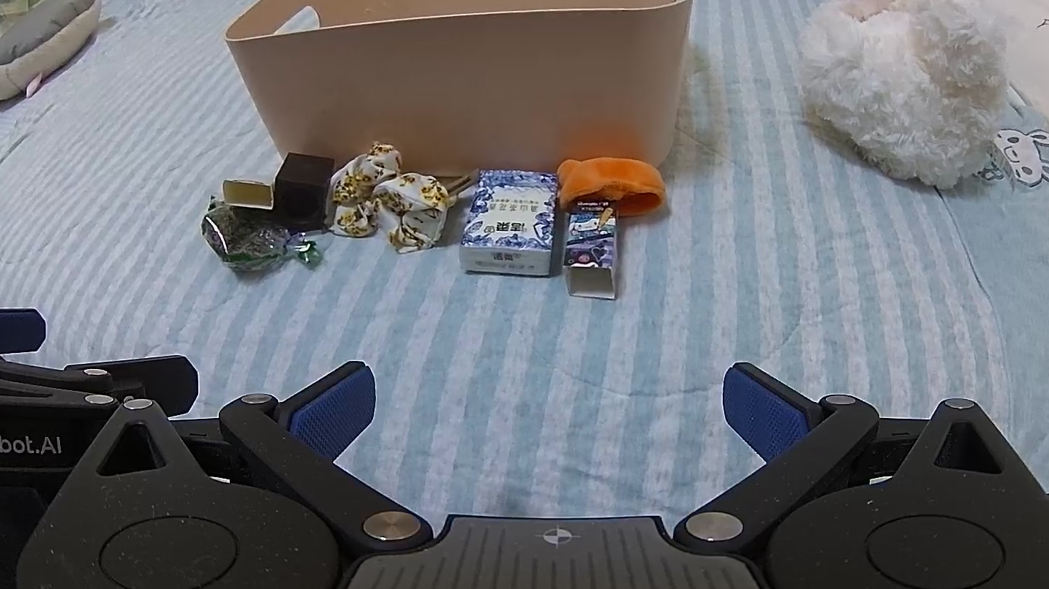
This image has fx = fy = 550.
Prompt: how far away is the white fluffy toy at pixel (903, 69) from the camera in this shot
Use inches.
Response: 11.7

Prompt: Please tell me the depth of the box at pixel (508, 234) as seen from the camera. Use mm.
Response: 284

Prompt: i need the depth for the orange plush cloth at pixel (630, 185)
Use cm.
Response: 29.3

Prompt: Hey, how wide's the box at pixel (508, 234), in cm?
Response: 4.8

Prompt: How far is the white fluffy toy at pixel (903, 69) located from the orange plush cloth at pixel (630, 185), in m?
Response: 0.208

